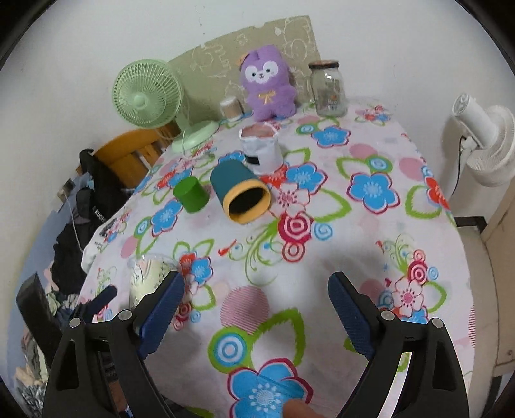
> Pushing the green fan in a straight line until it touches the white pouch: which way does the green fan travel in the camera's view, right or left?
right
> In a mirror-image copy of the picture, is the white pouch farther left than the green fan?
yes
